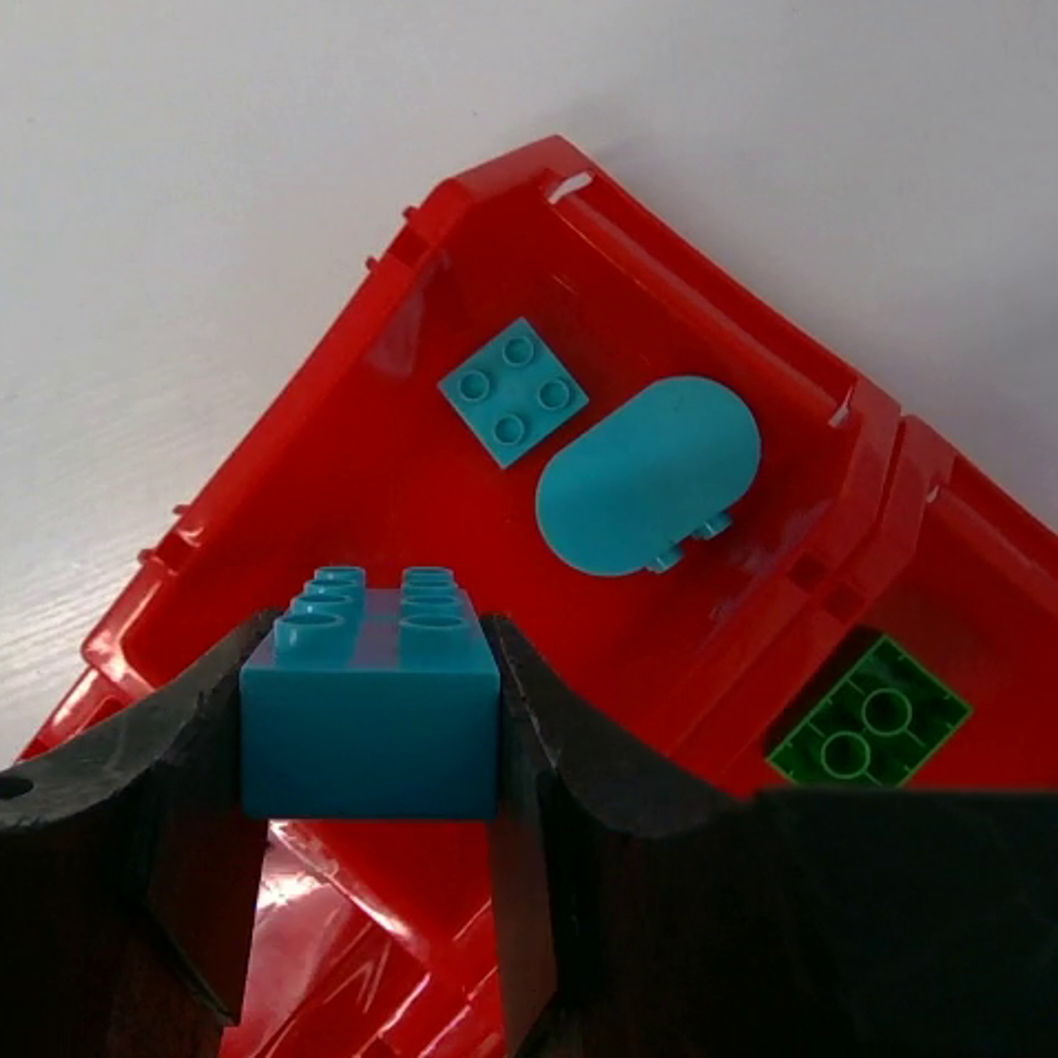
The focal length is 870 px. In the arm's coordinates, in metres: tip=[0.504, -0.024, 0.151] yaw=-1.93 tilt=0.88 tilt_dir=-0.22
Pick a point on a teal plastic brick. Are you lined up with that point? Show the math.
Teal plastic brick: pixel (366, 718)
Spot straight below the gripper: (380, 634)
Offset right in the picture ≈ 0.007 m
Offset up in the picture ≈ -0.006 m
Picture right, in the arm's axes = (cos(yaw), sin(yaw)) = (cos(-1.93), sin(-1.93)) = (-0.352, -0.936)
Picture up, in the arm's axes = (-sin(yaw), cos(yaw)) = (0.936, -0.352)
Move = offset right * picture right + offset up * picture up = 0.007 * (-0.352, -0.936) + (-0.006) * (0.936, -0.352) = (-0.008, -0.004) m
New position = tip + move = (0.504, -0.024) + (-0.008, -0.004) = (0.496, -0.028) m
Distance to move = sqrt((-0.008)^2 + (-0.004)^2) = 0.009 m
Lined up (within 0.02 m)? 0.009 < 0.02, so yes
